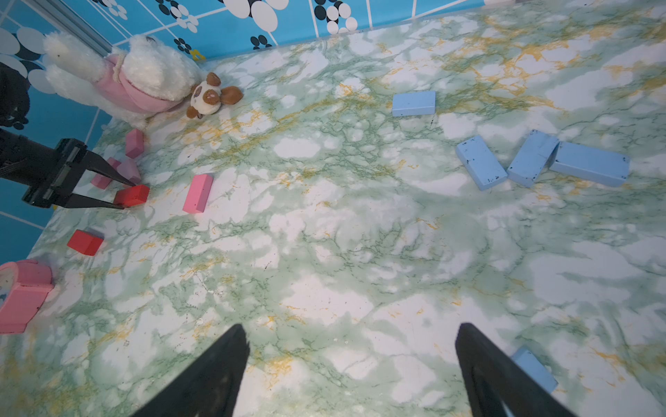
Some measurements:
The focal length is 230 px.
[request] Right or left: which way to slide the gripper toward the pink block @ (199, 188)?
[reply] Left.
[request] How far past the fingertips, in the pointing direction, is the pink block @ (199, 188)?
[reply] 0.285 m.
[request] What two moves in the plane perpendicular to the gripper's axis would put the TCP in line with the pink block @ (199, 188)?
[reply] Left: 0.242 m and down: 0.061 m.
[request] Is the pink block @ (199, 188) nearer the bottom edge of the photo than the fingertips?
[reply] No.
